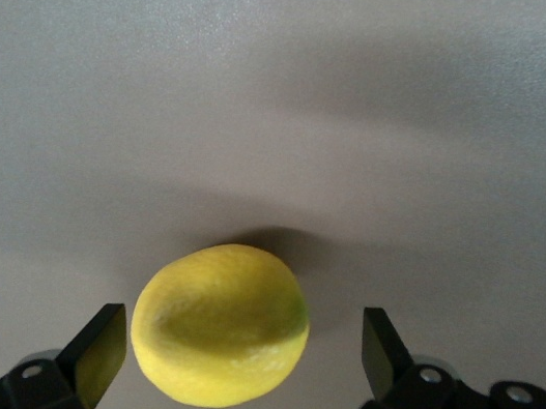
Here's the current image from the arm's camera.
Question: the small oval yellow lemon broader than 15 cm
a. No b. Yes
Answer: a.

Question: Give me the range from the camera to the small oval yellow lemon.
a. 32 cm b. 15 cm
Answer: b.

